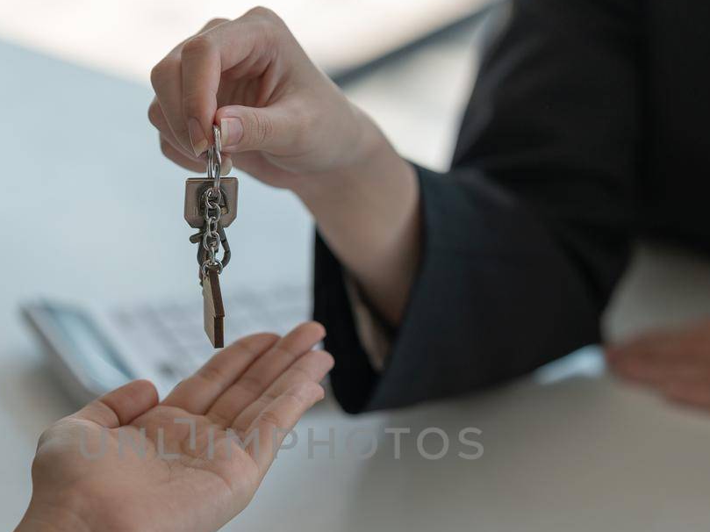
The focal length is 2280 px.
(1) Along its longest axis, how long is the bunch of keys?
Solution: The physical length of the bunch of keys comes to roughly 4.0 in.
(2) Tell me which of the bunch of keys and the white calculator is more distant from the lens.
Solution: Depth comparison of the bunch of keys and the white calculator: the farther is the white calculator.
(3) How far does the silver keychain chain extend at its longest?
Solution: A ruler laid along the silver keychain chain would read about 2.9 in.
